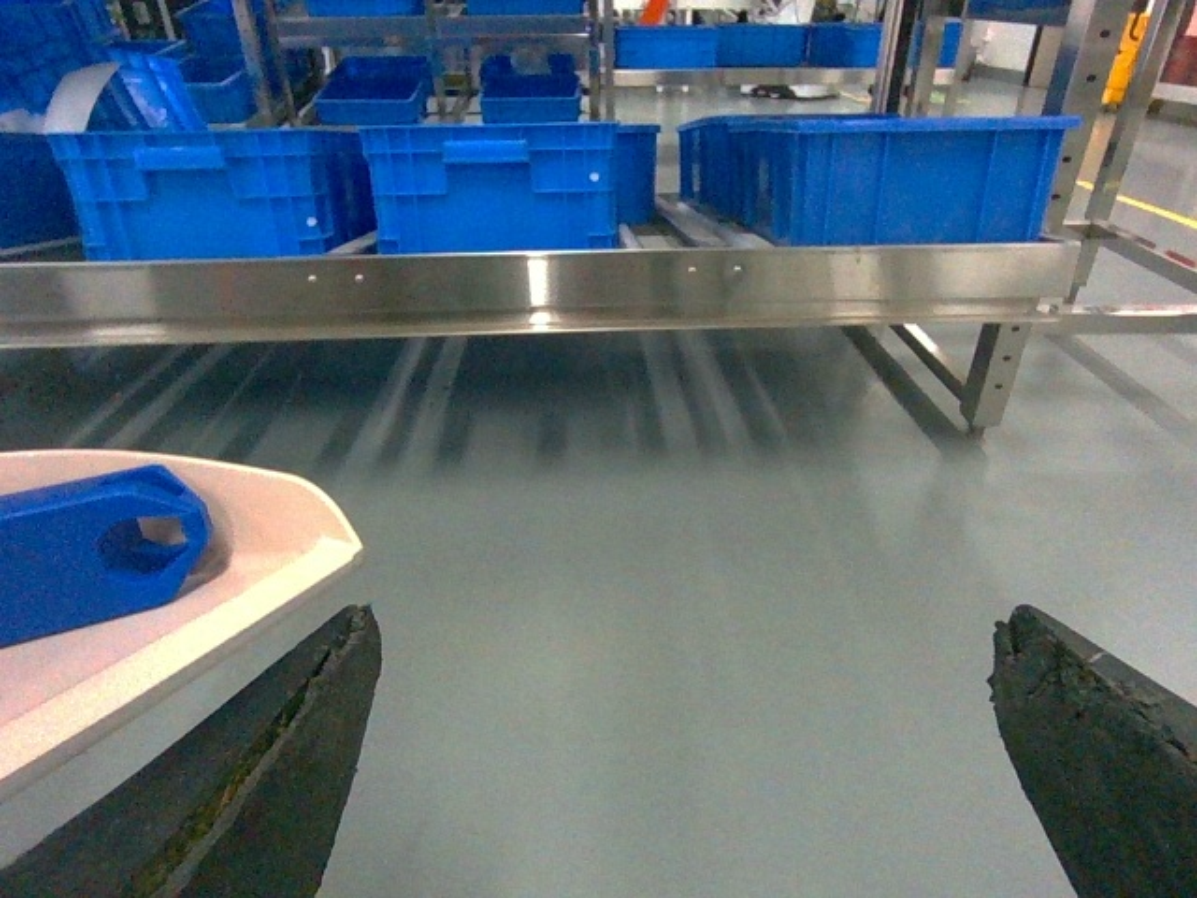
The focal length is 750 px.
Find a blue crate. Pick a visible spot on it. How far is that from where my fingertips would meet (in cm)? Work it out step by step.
Where the fingertips would meet: pixel (674, 634), depth ≈ 10.1 cm
Blue crate: pixel (459, 188), depth ≈ 92.2 cm
Ahead = object depth − fingertip depth = 92.2 − 10.1 = 82.1 cm
Right of the fingertips ≈ -19.3 cm
Down from the fingertips ≈ -36.7 cm
Total distance = √(ahead² + right² + down²) = √(82.1² + (-19.3)² + (-36.7)²) = 92.0 cm
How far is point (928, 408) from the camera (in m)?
1.34
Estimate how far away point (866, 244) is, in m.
0.95
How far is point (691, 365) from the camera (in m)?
1.51
